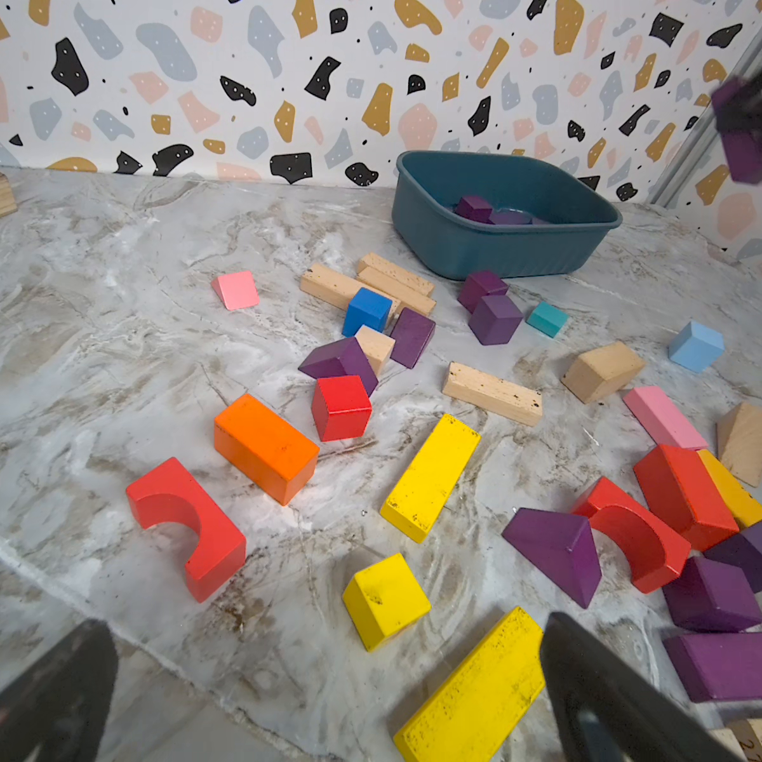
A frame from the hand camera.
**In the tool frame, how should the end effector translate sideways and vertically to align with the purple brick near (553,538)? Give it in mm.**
Move 127 mm to the right and 89 mm down.

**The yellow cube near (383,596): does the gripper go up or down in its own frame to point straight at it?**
For pointing at the yellow cube near (383,596), the required vertical shift in the tool frame is down.

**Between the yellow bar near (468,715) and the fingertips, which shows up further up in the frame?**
The fingertips are further up in the frame.

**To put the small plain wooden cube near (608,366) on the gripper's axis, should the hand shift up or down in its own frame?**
Move down.

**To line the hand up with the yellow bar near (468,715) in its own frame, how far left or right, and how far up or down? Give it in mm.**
Aligning the claw with the yellow bar near (468,715) in the gripper's frame takes 60 mm to the right and 111 mm down.

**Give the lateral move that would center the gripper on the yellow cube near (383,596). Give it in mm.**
Estimate: 25 mm to the right.

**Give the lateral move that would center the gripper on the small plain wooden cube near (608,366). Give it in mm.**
Estimate: 227 mm to the right.

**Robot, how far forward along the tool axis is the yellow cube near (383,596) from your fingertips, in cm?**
7.3 cm more.

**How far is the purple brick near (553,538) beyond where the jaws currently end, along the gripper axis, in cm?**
About 11.9 cm along the axis.

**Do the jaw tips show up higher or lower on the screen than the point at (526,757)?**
The jaw tips are higher in the frame.

